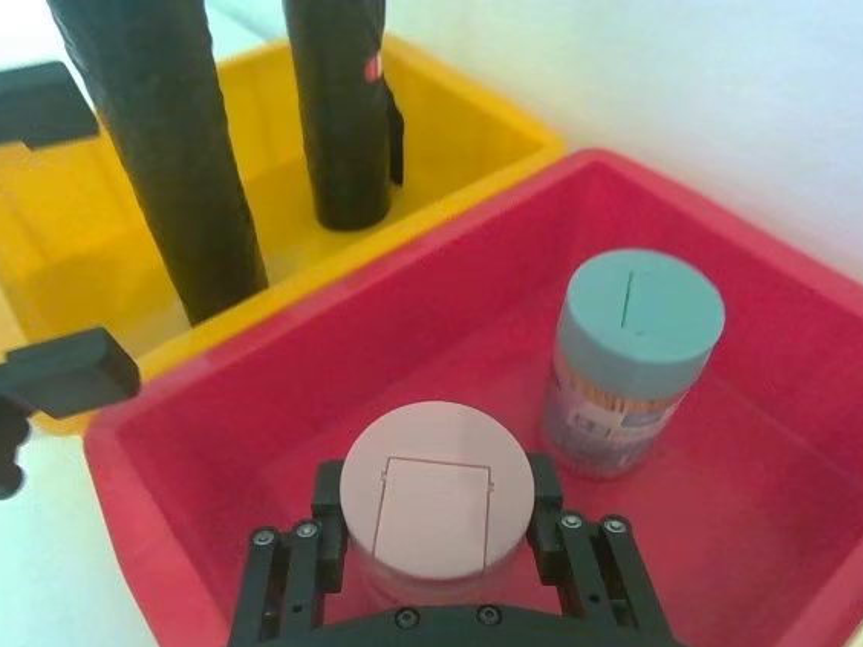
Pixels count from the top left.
**Compute the depth of the pink-lidded jar seen at (438, 487) in camera coordinates.
A. 33.5 cm
B. 15.3 cm**
B

**For a two-finger grasp, how wide is the pink-lidded jar seen at (438, 487)?
A. 8.0 cm
B. 4.9 cm**
B

